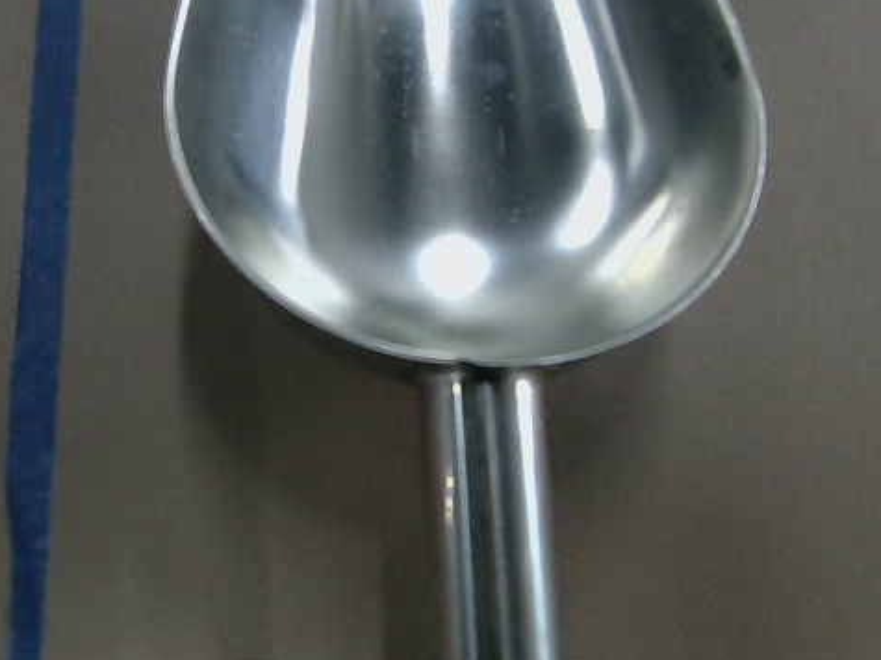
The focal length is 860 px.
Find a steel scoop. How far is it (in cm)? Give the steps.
Position in the image: (464, 108)
Edges: (225, 252), (731, 252)
Size in pixels = 731 - 225 = 506 px
True size: about 9.1 cm
Distance from the camera = focal length * true size / size in pixels = 860 * 9.1 / 506 = 15.5 cm
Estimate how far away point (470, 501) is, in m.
0.141
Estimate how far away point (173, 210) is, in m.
0.181
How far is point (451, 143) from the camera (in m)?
0.166
